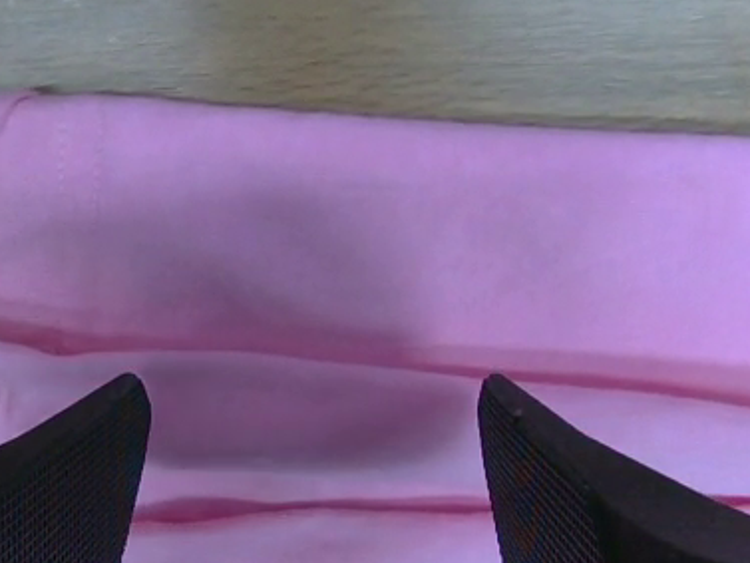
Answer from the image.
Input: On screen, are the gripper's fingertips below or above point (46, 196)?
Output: Below
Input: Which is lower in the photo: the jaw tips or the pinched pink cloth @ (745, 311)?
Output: The jaw tips
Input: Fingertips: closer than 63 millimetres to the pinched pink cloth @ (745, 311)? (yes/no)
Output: No
